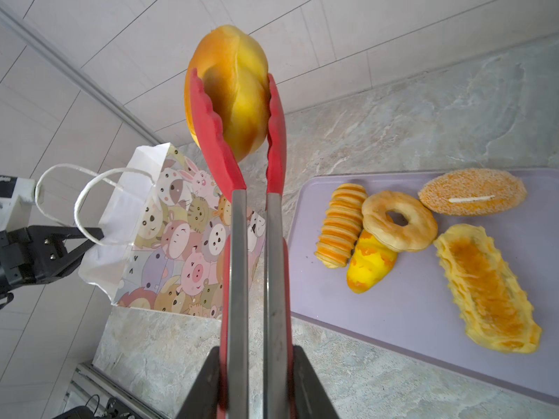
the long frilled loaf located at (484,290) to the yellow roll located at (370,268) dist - 4.9 inches
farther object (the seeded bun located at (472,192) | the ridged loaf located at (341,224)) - The ridged loaf
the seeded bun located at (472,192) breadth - 2.3 inches
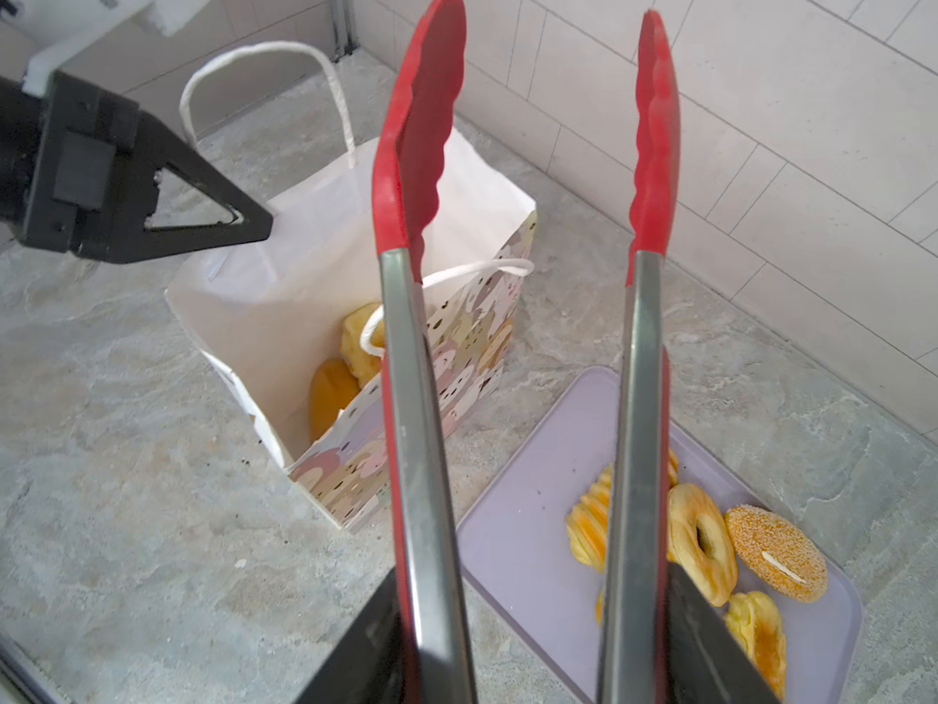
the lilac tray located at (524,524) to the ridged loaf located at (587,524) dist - 2.6 inches
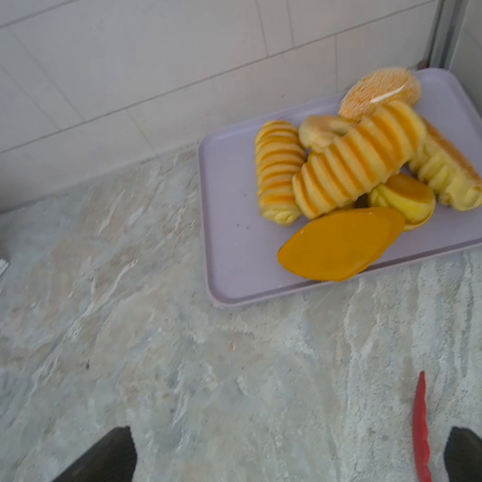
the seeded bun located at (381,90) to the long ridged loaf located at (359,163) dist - 6.1 inches
